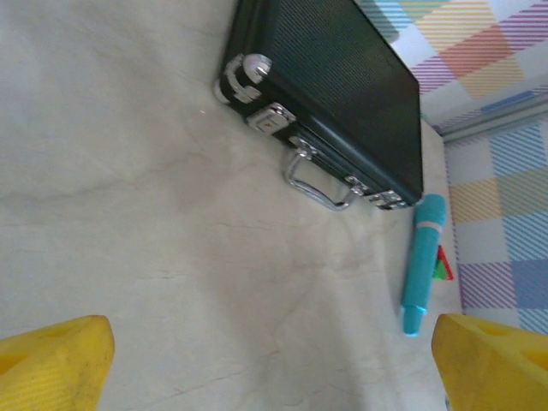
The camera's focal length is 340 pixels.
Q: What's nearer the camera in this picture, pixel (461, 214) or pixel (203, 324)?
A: pixel (203, 324)
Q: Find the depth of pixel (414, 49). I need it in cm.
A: 55 cm
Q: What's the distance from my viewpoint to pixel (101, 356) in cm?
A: 9 cm
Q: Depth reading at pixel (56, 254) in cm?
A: 20 cm
